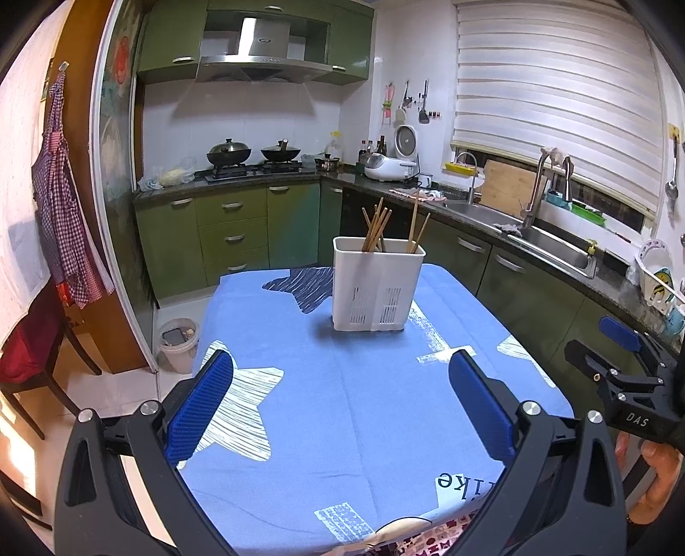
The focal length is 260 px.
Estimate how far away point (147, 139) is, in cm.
135.9
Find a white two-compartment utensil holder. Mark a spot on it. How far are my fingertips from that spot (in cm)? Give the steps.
Where the fingertips would meet: pixel (339, 348), depth ≈ 13.1 cm
White two-compartment utensil holder: pixel (374, 286), depth ≈ 42.0 cm
Ahead = object depth - fingertip depth = 42.0 - 13.1 = 28.9 cm
Right of the fingertips ≈ 5.6 cm
Down from the fingertips ≈ -2.4 cm
Distance = √(ahead² + right² + down²) = √(28.9² + 5.6² + (-2.4)²) = 29.5 cm
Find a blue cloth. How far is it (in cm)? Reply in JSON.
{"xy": [369, 441], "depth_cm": 28.4}
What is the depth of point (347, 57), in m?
1.504
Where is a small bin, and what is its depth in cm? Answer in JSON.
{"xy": [182, 356], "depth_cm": 107.6}
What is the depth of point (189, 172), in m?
1.464
